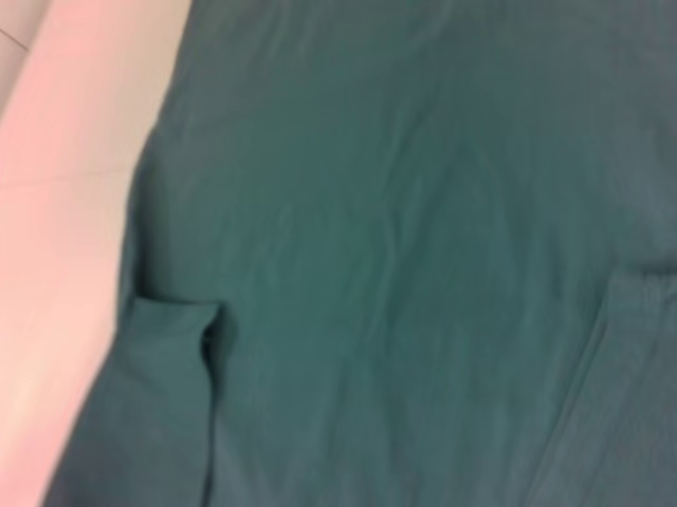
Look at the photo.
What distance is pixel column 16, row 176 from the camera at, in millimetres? 711 millimetres
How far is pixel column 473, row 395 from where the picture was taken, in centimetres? 32.2 centimetres
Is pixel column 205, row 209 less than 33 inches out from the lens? yes
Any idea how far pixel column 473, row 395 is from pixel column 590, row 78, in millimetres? 188 millimetres
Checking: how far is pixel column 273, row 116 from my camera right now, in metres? 0.502 metres
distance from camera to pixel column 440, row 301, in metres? 0.354 metres
